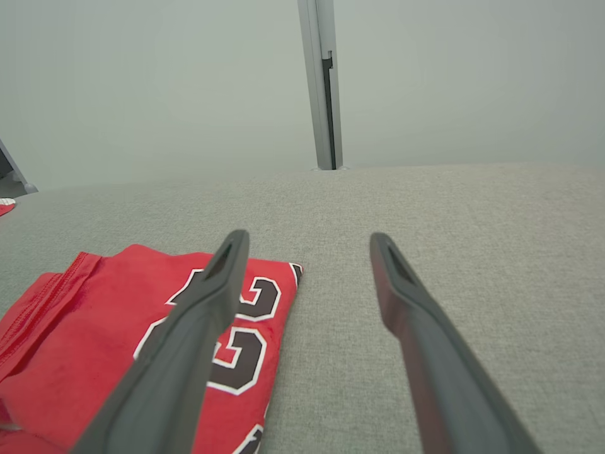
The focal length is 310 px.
What distance is the spot at (x=60, y=349) from the camera at? Answer in inches. Leave out the unit. Answer: 8.0
between the spot at (x=50, y=193) and the spot at (x=345, y=367) which is further from camera Answer: spot at (x=50, y=193)
Which one's further back, the spot at (x=56, y=314) or the spot at (x=380, y=261)? Answer: spot at (x=56, y=314)
Looking at this photo, what's the depth of the spot at (x=547, y=349)? Answer in inches. Leave out the unit. Answer: 7.5
Based on this photo, what's the distance between the spot at (x=345, y=367) and the spot at (x=56, y=314)? Answer in inches. Leave out the unit. Answer: 8.7
Measure how far the spot at (x=380, y=261) and the spot at (x=569, y=170) are from each other. Answer in inches. Leave out the unit. Answer: 18.0
From this vantage point, how far off is the spot at (x=569, y=170)? Answer in inches. Leave out the unit. Answer: 15.4
Could you work out the distance between the spot at (x=50, y=193) and the spot at (x=547, y=349)? Answer in inches. Leave out the unit. Answer: 29.4
